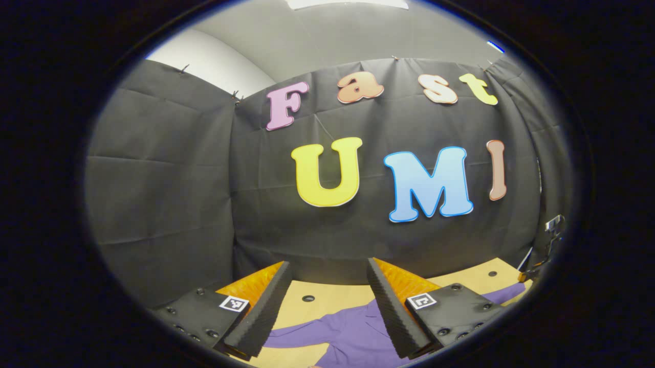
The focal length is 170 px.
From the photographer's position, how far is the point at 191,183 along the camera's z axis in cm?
71.4

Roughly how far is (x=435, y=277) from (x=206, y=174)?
1.476 meters

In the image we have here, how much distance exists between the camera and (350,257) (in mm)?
692

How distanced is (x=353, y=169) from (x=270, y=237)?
62.8 centimetres

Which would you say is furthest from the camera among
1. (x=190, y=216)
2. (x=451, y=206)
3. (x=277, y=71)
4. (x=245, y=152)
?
(x=277, y=71)

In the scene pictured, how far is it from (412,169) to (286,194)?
2.071 feet

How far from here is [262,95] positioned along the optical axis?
3.359 ft

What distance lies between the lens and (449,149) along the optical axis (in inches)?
21.83

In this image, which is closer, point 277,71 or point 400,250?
point 400,250

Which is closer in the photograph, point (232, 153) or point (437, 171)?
point (437, 171)

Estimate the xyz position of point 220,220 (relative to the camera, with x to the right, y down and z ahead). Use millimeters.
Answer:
(-702, 245, 891)

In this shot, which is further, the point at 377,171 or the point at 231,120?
the point at 231,120

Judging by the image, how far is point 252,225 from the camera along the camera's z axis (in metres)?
0.916

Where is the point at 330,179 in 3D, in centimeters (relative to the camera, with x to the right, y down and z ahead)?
(1.2, -4.7, 78.3)

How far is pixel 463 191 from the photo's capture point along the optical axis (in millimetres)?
516

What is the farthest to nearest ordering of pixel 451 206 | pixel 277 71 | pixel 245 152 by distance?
pixel 277 71
pixel 245 152
pixel 451 206

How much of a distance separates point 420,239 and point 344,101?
87.8cm

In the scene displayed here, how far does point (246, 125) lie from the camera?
1.040m

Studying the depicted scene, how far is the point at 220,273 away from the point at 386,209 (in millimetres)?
1059

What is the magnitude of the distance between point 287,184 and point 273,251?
44.5 centimetres

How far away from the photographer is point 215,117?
0.914 m

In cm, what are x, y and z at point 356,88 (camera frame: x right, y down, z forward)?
(16.8, -65.0, 77.5)

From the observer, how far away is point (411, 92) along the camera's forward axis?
2.093 feet
